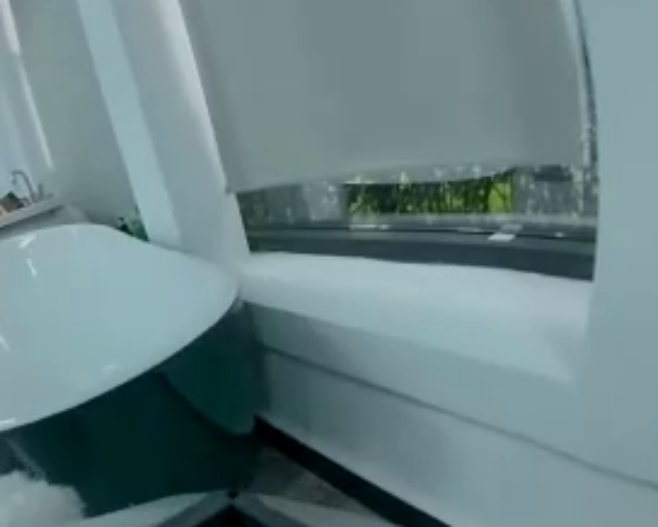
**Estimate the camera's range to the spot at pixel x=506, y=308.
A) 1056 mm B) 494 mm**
B

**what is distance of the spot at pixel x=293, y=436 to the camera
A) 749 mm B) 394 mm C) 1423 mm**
A

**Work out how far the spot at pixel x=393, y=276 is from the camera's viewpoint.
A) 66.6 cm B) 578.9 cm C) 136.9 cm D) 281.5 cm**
A

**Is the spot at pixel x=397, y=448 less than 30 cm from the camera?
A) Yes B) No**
B

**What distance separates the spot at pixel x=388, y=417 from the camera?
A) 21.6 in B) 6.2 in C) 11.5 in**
A

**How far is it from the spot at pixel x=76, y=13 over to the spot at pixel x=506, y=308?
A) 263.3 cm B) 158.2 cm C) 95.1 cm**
B

